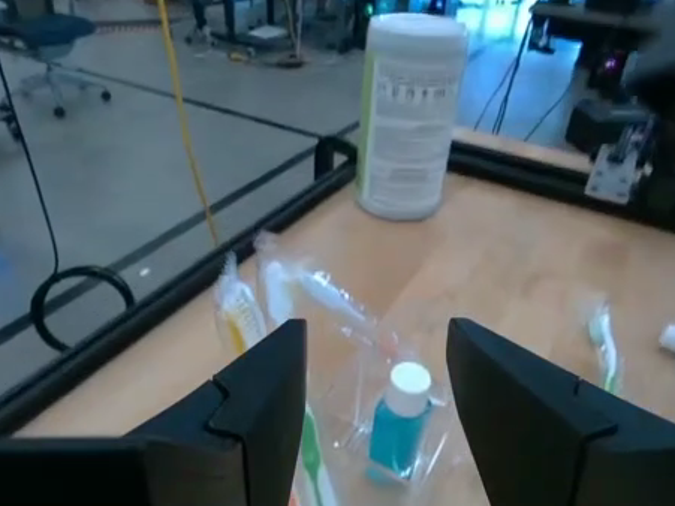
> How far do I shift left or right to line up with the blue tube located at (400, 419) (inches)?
right: 1.1
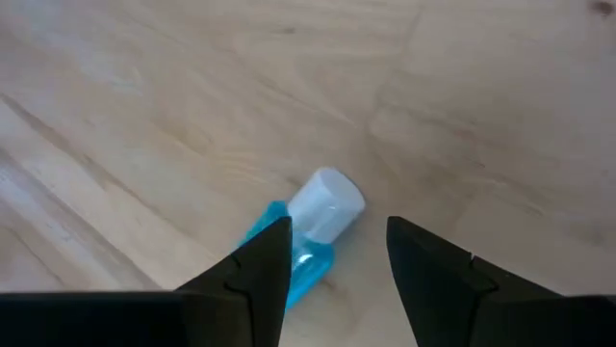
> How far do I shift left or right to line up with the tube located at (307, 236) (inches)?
left: 0.5
